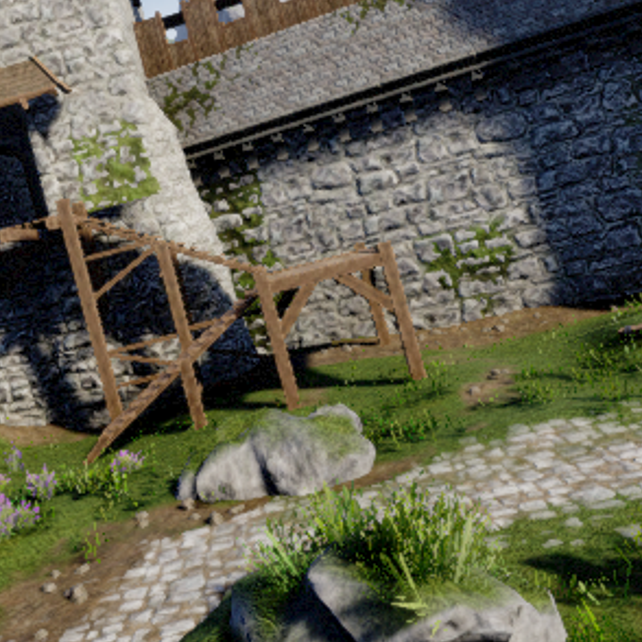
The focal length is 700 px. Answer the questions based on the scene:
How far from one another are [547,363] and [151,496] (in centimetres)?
938

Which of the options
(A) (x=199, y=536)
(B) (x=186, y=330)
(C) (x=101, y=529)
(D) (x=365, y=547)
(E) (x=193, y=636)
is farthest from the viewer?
(B) (x=186, y=330)

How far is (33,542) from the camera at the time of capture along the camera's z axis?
40.0 ft

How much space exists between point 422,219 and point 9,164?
1702 centimetres

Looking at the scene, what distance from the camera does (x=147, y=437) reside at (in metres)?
17.8

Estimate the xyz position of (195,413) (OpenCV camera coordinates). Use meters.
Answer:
(-3.15, 2.20, 17.08)

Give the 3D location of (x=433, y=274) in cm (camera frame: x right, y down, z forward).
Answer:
(319, -153, 2192)

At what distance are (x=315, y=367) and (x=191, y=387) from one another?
4216mm

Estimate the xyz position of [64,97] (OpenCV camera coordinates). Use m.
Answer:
(-7.65, -6.69, 19.27)

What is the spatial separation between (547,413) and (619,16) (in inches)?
480

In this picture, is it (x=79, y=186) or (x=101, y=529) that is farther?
(x=79, y=186)

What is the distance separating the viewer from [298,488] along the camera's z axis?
1243 centimetres

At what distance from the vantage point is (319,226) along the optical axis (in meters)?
22.2

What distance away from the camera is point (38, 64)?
61.6 ft

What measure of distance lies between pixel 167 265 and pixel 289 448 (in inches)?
295

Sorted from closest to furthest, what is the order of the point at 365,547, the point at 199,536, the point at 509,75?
the point at 365,547, the point at 199,536, the point at 509,75

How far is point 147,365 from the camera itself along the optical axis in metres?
19.8

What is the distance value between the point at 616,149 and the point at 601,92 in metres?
1.62

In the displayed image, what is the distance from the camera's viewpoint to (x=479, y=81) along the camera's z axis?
2047 centimetres

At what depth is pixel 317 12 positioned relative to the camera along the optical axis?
69.2 feet

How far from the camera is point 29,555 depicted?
11.8 metres

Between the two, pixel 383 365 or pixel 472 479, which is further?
pixel 383 365

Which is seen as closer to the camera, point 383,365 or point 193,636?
point 193,636
